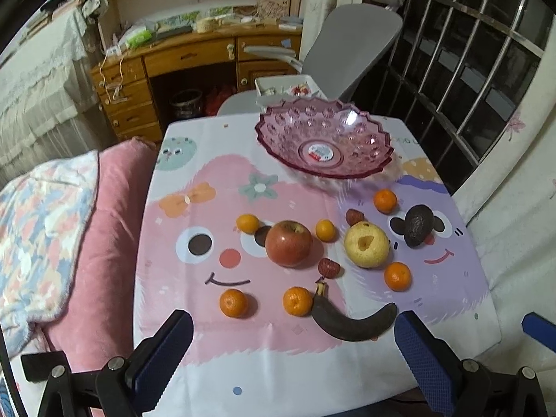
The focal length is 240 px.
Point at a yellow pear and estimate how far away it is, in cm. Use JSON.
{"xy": [367, 244], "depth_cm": 34.7}
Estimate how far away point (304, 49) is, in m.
0.842
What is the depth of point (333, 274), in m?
0.352
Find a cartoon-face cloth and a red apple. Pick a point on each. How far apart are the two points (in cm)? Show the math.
Cartoon-face cloth: pixel (276, 351), depth ≈ 31.0 cm
Red apple: pixel (288, 244), depth ≈ 32.6 cm
Gap across the image ≈ 14.8 cm
Depth gap = 32.6 - 31.0 = 1.6 cm
Straight-line distance = sqrt(gap across the image^2 + depth gap^2) = sqrt(14.8^2 + 1.6^2) = 14.9 cm
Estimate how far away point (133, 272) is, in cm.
55.5
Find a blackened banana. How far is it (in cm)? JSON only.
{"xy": [351, 321], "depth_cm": 31.7}
